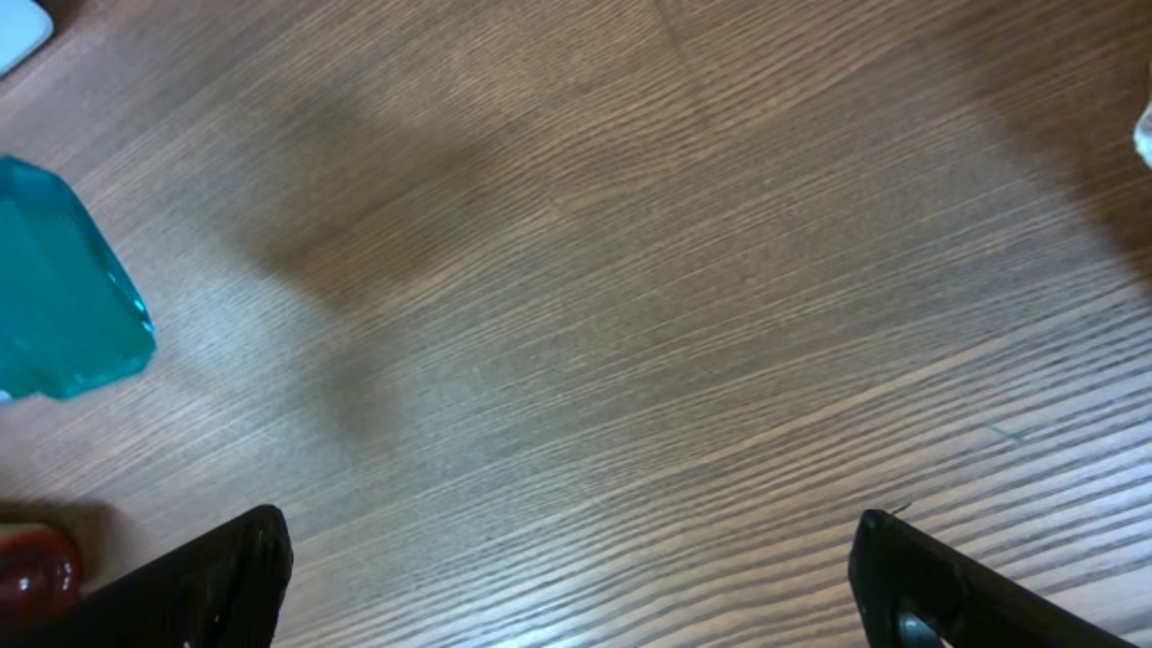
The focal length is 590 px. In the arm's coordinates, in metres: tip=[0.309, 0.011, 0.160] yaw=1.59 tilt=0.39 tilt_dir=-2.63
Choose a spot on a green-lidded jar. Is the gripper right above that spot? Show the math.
Green-lidded jar: at (78, 342)
Spot straight below the gripper: (645, 370)
Offset right in the image ≈ -0.141 m
Offset up in the image ≈ 0.024 m
Image right, in the arm's axes = (cos(yaw), sin(yaw)) = (cos(1.59), sin(1.59)) = (-0.019, 1.000)
Image up, in the arm's axes = (-sin(yaw), cos(yaw)) = (-1.000, -0.019)
Move = offset right · image right + offset up · image up = -0.141 · (-0.019, 1.000) + 0.024 · (-1.000, -0.019) = (-0.021, -0.141) m
Goal = tip + move = (0.309, 0.011) + (-0.021, -0.141) = (0.288, -0.130) m
Distance to move = √((-0.021)² + (-0.141)²) = 0.143 m
Lined up (within 0.02 m)? 0.143 ≥ 0.02, so no
